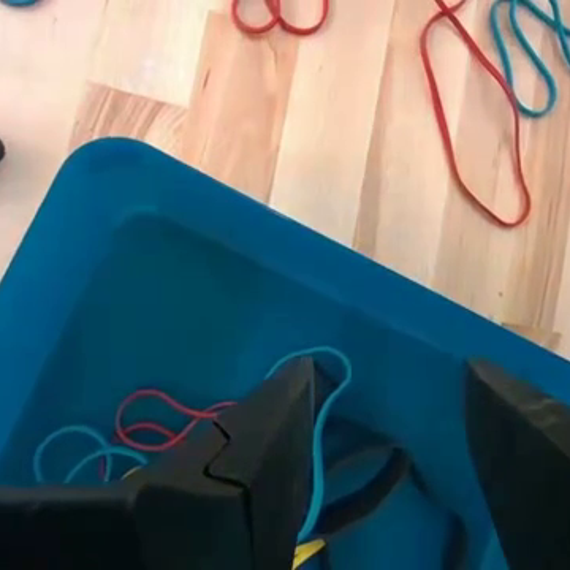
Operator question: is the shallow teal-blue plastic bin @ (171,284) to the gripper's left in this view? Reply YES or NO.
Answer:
YES
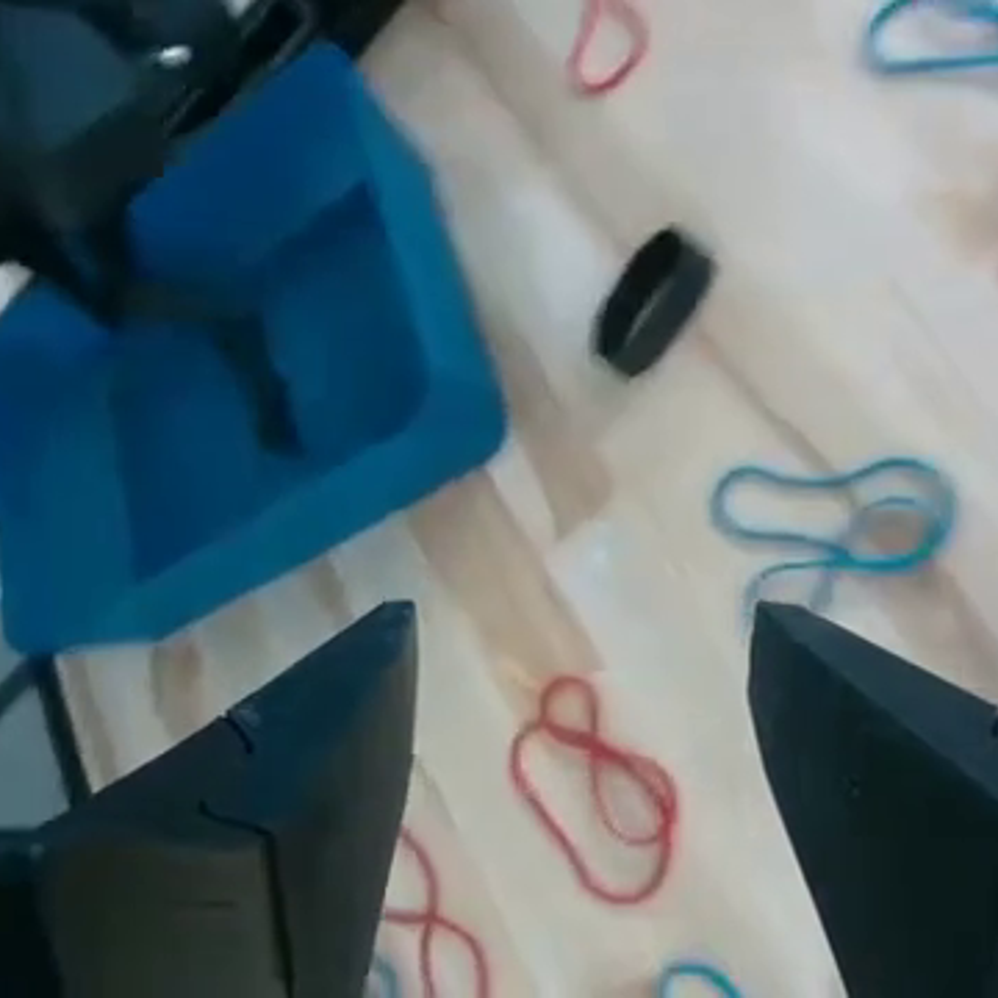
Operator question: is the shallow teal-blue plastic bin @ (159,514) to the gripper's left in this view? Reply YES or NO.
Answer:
YES
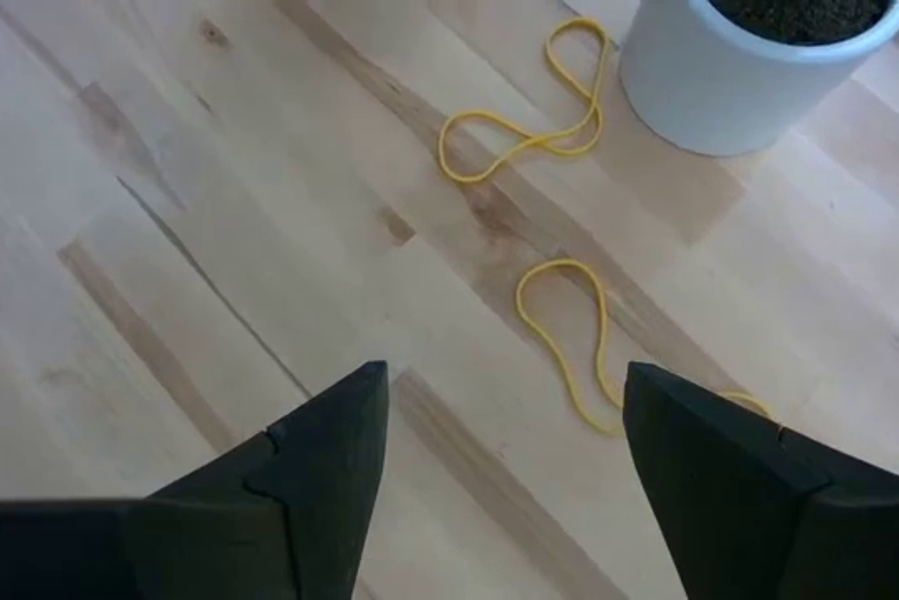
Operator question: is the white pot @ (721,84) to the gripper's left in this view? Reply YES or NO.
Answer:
NO
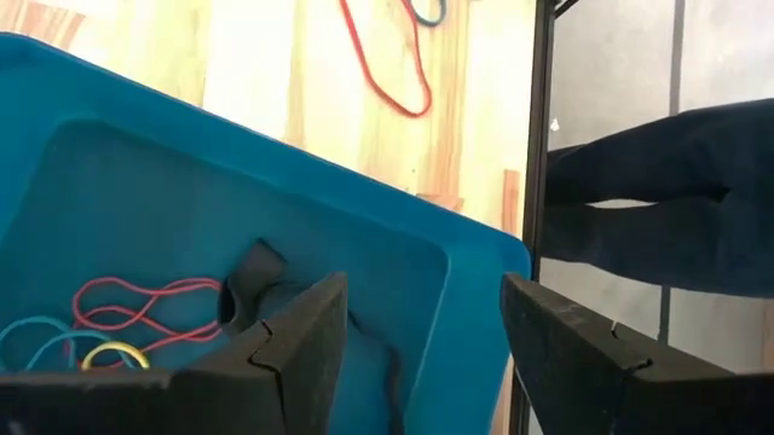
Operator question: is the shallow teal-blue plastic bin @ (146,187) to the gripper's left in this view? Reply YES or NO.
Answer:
YES
